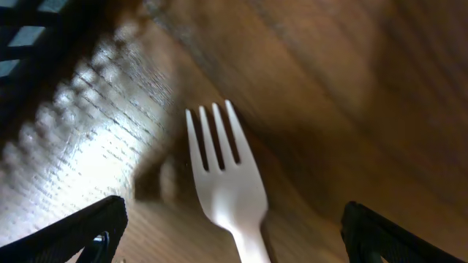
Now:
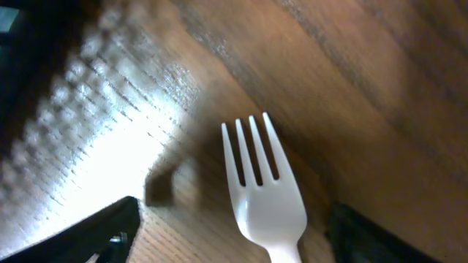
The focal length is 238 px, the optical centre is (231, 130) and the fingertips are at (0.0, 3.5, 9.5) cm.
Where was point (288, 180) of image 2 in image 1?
[248, 163]
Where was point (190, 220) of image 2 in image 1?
[170, 216]
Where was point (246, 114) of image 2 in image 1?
[210, 102]
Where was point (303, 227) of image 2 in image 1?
[264, 208]
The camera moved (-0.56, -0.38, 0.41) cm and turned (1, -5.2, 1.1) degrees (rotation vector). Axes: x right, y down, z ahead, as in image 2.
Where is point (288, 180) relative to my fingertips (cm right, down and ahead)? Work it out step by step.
Same point in image 1: (248, 163)
Lens distortion: small
Without the rotation = (248, 163) rotated by (-1, 5.2, -1.1) degrees = (271, 167)
Shift in x = 271 − 288 = -17 px
Pixels from centre = 271 − 231 = 40 px
Depth = (focal length × move right − pixels from centre × move ahead) / shift = (238 × (-0.56) − 40 × 0.41) / (-17) = (-133.28 − 16.4) / (-17) = -149.68 / (-17) = 8.8 cm
Right of the camera = (x − centre x) × depth / focal length = (288 − 231) × 8.8 / 238 = 2.1 cm
Down from the camera = (y − centre y) × depth / focal length = (180 − 130) × 8.8 / 238 = 1.8 cm
Offset = (right, down, depth) − fingertips = (2.1, 1.8, 8.8) − (0.0, 3.5, 9.5) = (2.1, -1.7, -0.7) cm
Is that point where the fingertips would close? no
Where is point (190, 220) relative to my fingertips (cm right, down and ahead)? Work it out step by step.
Same point in image 1: (170, 216)
Lens distortion: small
Without the rotation = (170, 216) rotated by (-1, 5.2, -1.1) degrees = (194, 220)
Shift in x = 194 − 190 = 4 px, too small to triangulate
Depth by eye ≈ 10.5 cm
Right of the camera = (x − centre x) × depth / focal length = (190 − 231) × 10.5 / 238 = -1.8 cm
Down from the camera = (y − centre y) × depth / focal length = (220 − 130) × 10.5 / 238 = 4.0 cm
Offset = (right, down, depth) − fingertips = (-1.8, 4.0, 10.5) − (0.0, 3.5, 9.5) = (-1.8, 0.5, 1.0) cm
Is that point where the fingertips would close? maybe
